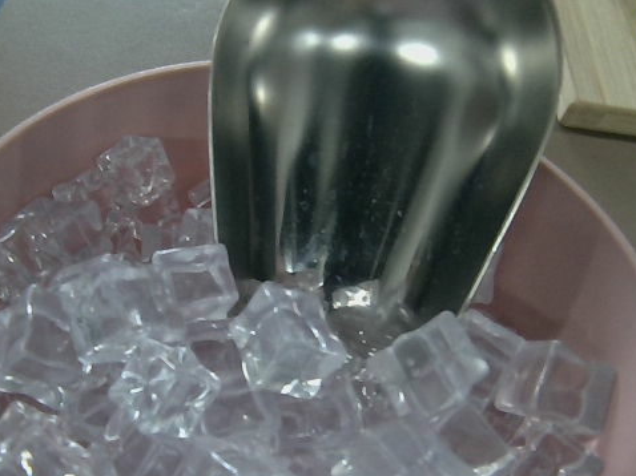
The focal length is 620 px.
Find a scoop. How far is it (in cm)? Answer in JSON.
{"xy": [383, 104], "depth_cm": 18.7}
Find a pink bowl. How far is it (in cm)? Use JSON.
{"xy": [576, 286], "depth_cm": 20.7}
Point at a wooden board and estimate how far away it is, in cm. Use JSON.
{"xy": [626, 87], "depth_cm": 35.6}
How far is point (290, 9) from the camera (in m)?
0.176
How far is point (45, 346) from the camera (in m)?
0.185
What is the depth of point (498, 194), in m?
0.188
